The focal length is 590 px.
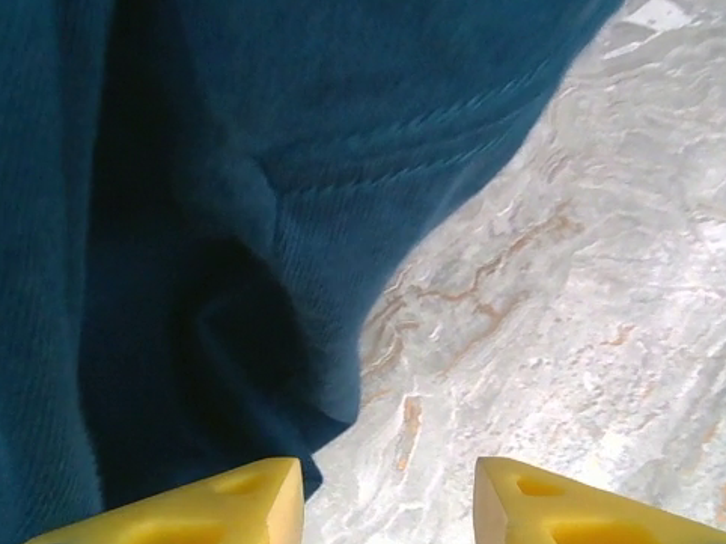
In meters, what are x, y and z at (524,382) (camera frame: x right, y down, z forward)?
(0.057, 0.039, 0.206)

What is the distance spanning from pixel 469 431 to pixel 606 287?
0.263 ft

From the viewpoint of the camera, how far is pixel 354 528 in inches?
7.13

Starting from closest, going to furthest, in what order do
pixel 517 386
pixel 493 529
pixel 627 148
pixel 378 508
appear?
pixel 493 529
pixel 378 508
pixel 517 386
pixel 627 148

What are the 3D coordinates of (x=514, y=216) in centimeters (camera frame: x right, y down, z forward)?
(5.9, -2.2, 22.8)

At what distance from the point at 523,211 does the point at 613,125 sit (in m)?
0.07

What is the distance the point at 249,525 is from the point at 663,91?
0.27 meters

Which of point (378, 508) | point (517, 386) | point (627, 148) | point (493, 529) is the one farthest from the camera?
point (627, 148)

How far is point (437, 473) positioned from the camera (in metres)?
0.19

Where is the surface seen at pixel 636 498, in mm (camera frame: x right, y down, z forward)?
(94, 77, 199)

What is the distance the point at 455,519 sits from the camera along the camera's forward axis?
187 mm

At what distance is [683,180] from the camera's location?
0.25 metres

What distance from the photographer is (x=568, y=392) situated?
0.681ft

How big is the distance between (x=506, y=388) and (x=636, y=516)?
5.35 inches

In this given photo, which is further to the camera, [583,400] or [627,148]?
[627,148]

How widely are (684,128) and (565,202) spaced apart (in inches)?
3.02

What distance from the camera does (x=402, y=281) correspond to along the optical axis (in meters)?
0.21

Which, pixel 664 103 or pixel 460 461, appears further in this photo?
pixel 664 103

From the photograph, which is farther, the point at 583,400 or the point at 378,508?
the point at 583,400

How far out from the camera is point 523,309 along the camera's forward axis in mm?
216

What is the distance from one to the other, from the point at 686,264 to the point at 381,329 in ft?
0.43

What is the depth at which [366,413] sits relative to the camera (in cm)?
19.4

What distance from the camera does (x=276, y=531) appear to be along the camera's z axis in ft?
0.25
